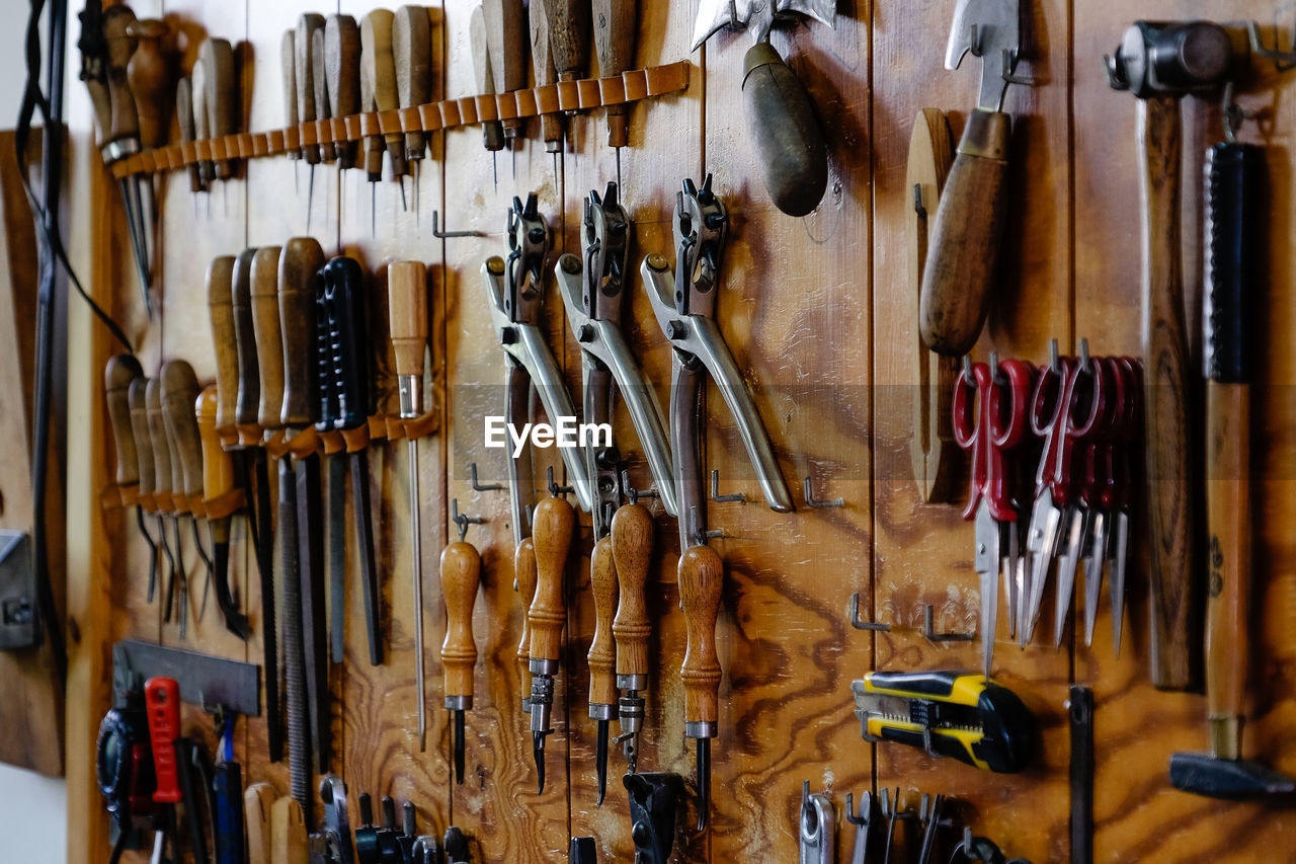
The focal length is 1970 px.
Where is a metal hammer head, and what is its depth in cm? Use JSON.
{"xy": [1176, 59], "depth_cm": 101.4}
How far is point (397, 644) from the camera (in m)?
1.450
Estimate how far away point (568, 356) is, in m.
1.336
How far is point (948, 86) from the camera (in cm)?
115.1
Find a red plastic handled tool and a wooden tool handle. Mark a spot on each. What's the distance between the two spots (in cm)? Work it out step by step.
Red plastic handled tool: at (163, 735), depth ~ 156.4 cm
Wooden tool handle: at (1164, 403), depth ~ 104.0 cm
Difference in the image plane ~ 70.5 cm
Depth difference = 156.4 - 104.0 = 52.4 cm
Distance = sqrt(difference in the image plane**2 + depth difference**2) = sqrt(70.5**2 + 52.4**2) = 87.8 cm
